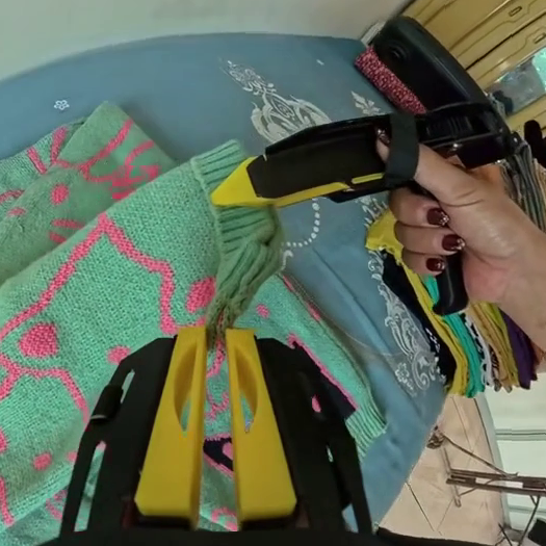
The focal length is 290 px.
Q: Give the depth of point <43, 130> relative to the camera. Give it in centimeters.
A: about 32.0 cm
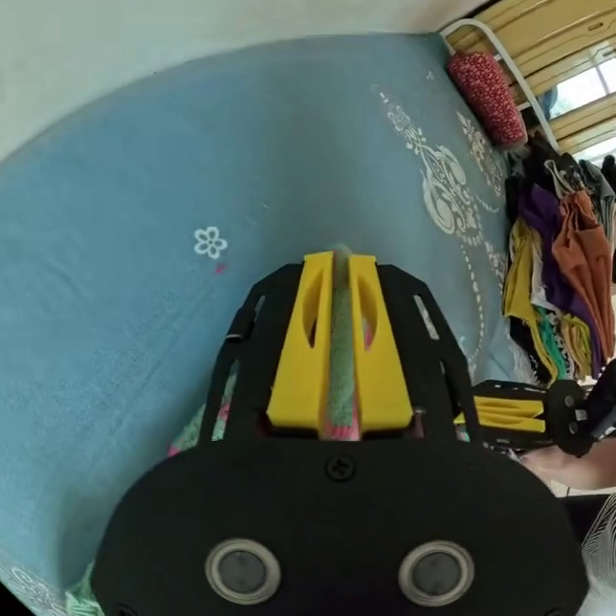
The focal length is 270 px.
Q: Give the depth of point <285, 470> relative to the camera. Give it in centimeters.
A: about 5.3 cm
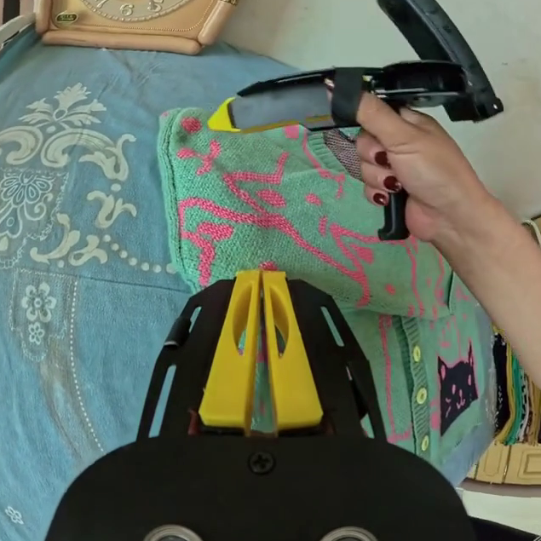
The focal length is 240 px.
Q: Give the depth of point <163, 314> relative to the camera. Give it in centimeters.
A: about 20.9 cm
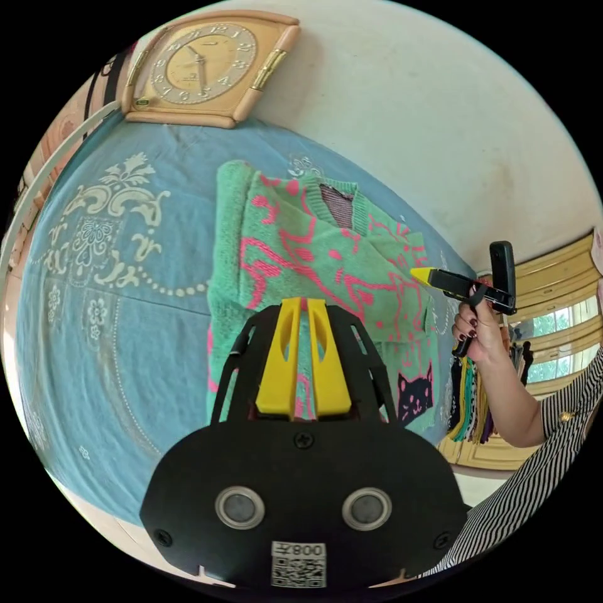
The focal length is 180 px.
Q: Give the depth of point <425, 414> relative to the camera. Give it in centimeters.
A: about 39.5 cm
